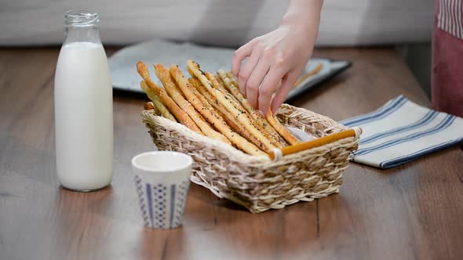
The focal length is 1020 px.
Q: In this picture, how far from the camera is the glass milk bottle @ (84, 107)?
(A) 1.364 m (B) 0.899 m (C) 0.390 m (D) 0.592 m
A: A
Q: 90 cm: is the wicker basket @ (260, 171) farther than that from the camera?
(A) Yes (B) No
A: A
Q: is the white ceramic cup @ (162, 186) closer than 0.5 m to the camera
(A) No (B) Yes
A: A
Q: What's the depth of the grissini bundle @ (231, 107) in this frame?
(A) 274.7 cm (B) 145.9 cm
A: B
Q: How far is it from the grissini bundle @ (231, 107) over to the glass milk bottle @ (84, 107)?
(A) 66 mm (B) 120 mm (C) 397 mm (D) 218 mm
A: D
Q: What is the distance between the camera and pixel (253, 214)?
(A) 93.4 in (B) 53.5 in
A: B
